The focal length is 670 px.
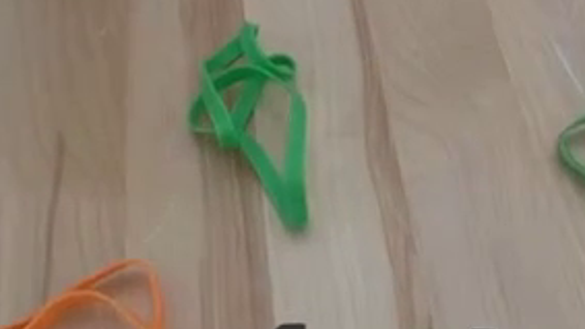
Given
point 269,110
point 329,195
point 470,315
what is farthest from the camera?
point 269,110

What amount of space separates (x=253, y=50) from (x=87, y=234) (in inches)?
3.44

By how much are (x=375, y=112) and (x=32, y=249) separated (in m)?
0.125

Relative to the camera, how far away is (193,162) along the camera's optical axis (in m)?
0.237

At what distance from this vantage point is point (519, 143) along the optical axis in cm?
22.7

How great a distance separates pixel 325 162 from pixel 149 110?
0.225ft

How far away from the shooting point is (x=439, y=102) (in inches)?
9.46

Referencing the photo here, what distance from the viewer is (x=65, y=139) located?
24.7 centimetres

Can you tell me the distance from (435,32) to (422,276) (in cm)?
10.1

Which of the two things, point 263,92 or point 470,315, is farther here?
point 263,92

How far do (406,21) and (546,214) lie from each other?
9.5 centimetres

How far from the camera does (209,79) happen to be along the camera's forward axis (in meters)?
0.243

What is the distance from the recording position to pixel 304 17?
0.269 m

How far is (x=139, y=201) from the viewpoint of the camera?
230mm

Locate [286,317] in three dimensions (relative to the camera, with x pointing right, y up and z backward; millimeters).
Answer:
(-2, -47, -202)

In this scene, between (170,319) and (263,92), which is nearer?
(170,319)

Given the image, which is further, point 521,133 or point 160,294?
point 521,133

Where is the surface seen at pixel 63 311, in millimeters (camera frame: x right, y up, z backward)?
(-72, -46, -210)

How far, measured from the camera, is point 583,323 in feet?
0.627

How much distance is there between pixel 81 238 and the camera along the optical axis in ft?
0.736

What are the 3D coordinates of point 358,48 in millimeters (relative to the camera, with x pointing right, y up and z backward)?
(25, 43, -257)

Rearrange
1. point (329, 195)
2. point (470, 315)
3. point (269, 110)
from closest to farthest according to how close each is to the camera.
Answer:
1. point (470, 315)
2. point (329, 195)
3. point (269, 110)

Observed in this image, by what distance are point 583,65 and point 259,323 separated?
0.491 ft
